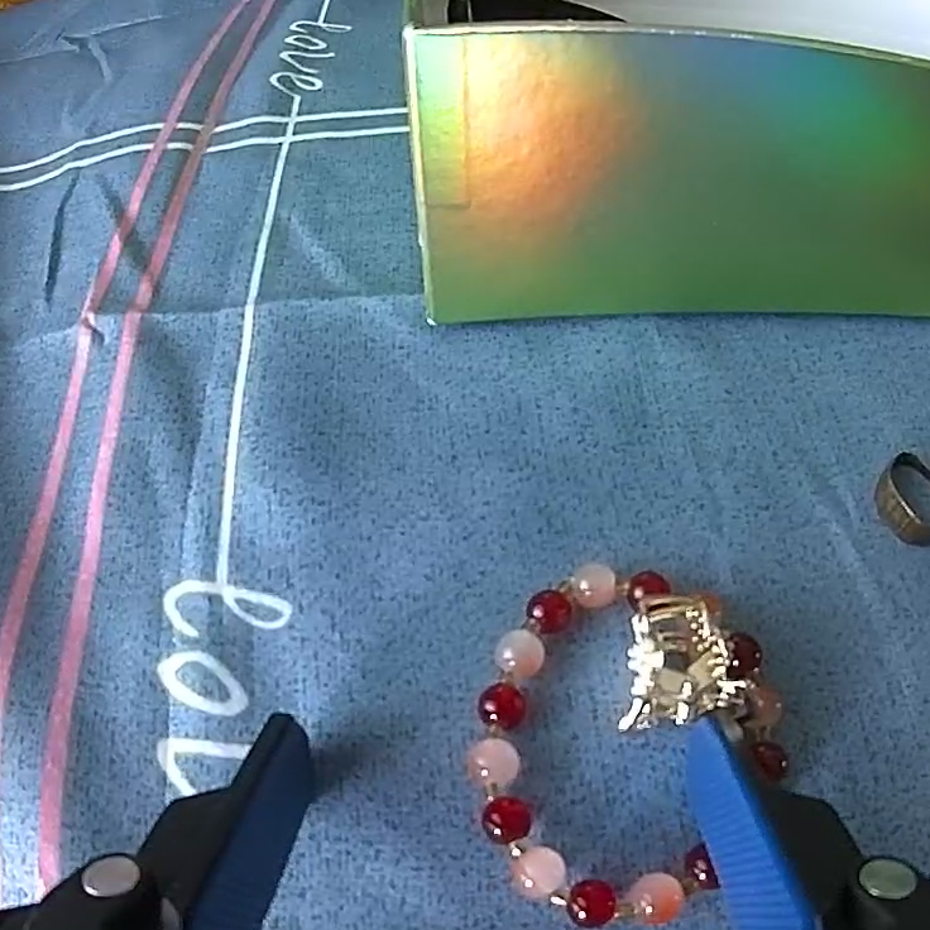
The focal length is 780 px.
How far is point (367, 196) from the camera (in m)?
0.204
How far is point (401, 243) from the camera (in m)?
0.193
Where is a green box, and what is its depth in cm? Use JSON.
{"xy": [843, 100], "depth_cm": 12.2}
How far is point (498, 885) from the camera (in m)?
0.115
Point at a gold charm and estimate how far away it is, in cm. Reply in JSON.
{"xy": [681, 642], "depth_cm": 12.7}
